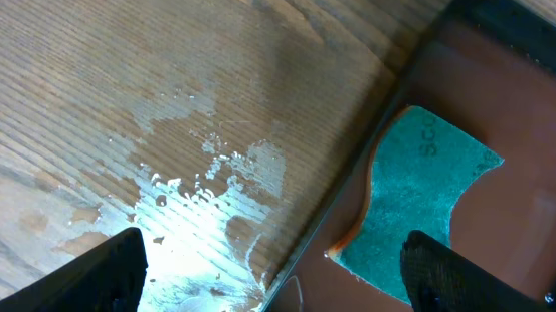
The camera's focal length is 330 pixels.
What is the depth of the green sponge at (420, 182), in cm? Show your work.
Physical size ≈ 11.2 cm
Edge pixels: (359, 276), (456, 129)
Size in the image = √((456 − 359)² + (276 − 129)²) = 176 px
Distance = focal length × physical size / size in the image = 330 × 11.2 / 176 = 21.0 cm
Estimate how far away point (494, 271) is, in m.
0.241
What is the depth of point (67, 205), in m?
0.237
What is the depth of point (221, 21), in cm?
23.4
